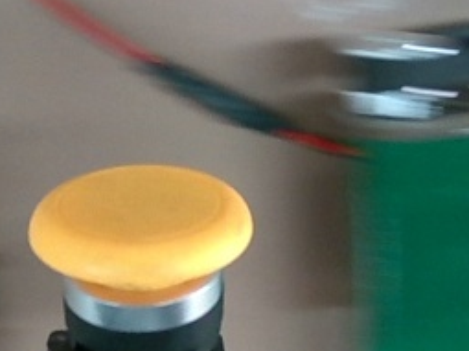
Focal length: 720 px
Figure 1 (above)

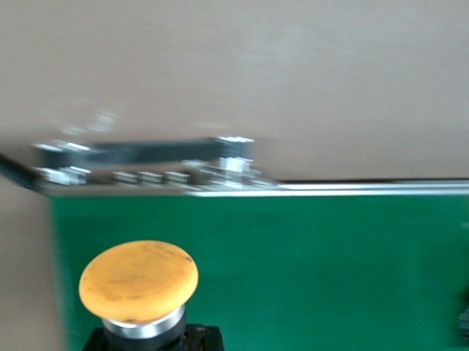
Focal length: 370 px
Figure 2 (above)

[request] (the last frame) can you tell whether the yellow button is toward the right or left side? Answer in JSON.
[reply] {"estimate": "left"}
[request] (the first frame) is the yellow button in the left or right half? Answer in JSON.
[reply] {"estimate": "left"}
